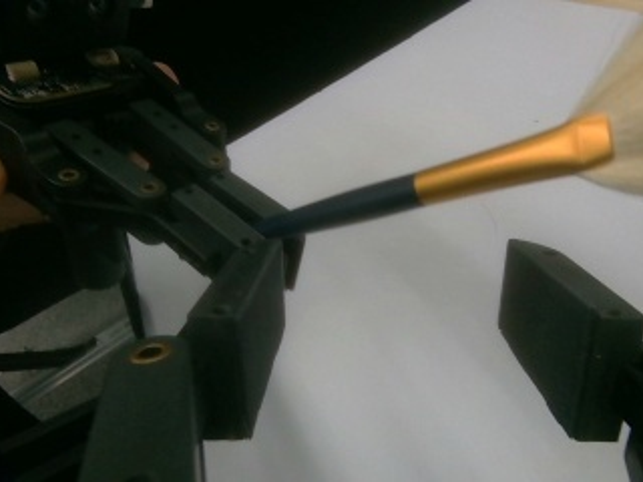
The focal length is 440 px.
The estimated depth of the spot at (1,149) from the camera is 14.3 centimeters.
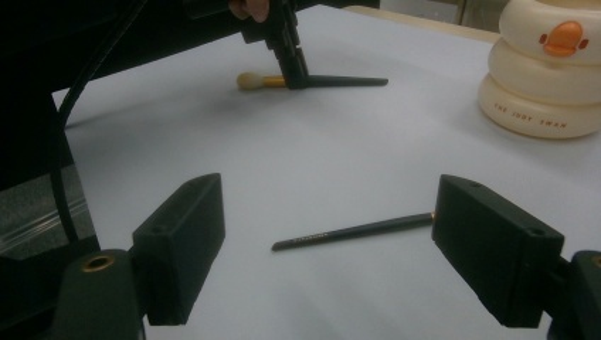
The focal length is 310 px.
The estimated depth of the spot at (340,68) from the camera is 40.0 centimeters.
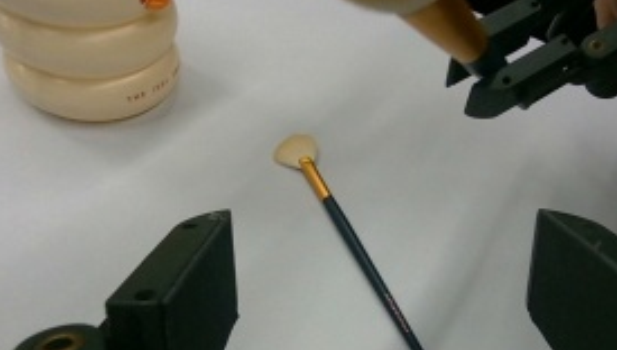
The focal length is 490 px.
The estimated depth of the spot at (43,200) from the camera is 26.9 centimeters.
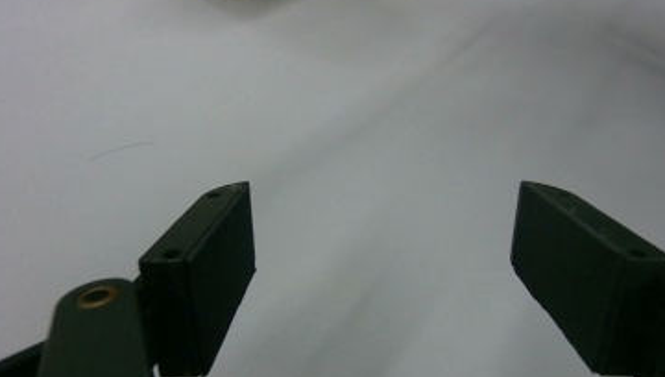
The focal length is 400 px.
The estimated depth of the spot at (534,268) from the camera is 9.1 centimeters.
